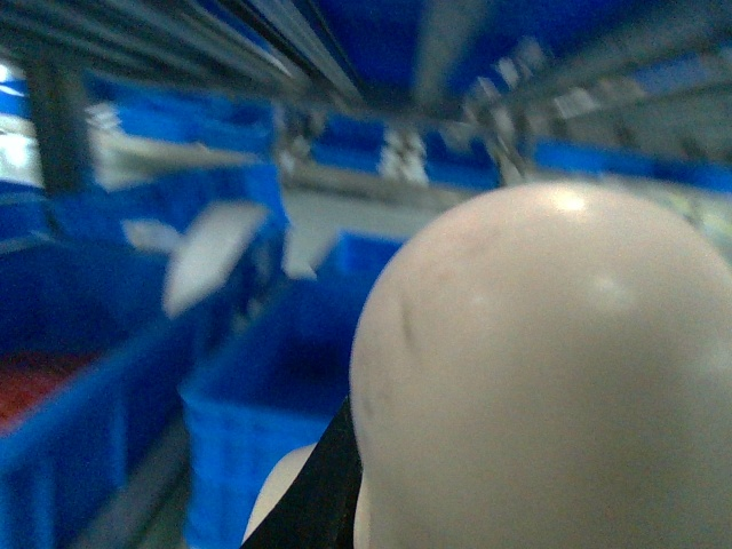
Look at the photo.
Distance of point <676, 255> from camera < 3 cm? No.
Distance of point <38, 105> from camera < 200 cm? Yes.
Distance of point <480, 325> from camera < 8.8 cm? Yes.
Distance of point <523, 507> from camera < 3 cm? No.
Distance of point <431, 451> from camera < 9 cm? Yes.
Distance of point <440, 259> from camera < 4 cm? No.
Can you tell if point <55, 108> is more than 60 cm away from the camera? Yes.
